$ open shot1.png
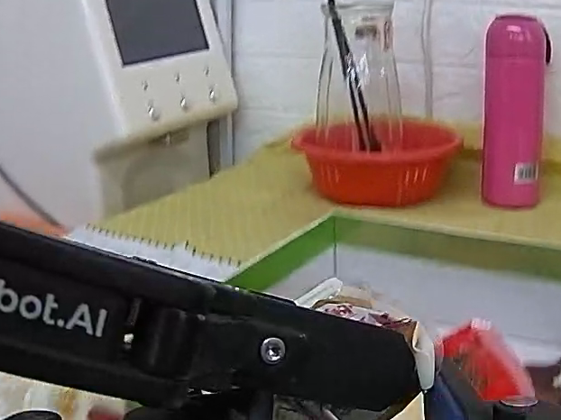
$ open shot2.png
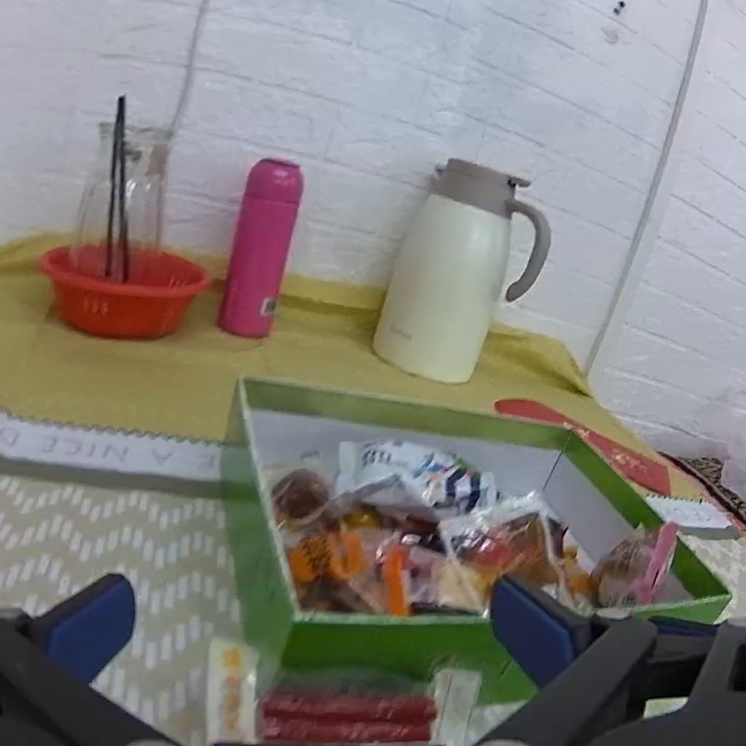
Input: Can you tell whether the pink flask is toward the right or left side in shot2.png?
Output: left
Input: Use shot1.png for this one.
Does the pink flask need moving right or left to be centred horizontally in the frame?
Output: left
